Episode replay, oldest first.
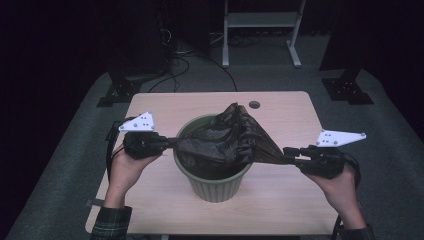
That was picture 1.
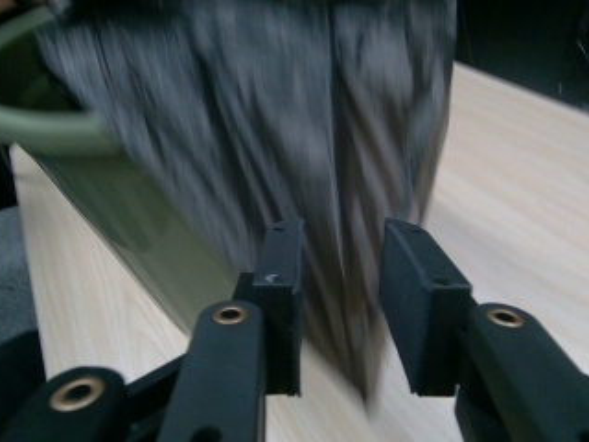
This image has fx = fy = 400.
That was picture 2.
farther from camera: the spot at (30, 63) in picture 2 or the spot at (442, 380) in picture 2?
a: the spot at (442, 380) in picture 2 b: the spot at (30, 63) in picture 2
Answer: b
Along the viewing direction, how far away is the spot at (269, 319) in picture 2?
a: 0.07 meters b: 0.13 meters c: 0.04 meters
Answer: a
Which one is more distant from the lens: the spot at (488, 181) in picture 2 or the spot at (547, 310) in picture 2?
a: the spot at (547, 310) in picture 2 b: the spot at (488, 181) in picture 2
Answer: b
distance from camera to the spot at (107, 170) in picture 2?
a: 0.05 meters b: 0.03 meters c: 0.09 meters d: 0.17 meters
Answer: d
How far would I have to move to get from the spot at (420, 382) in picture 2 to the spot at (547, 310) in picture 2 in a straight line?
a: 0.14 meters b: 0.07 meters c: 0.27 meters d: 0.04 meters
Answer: c
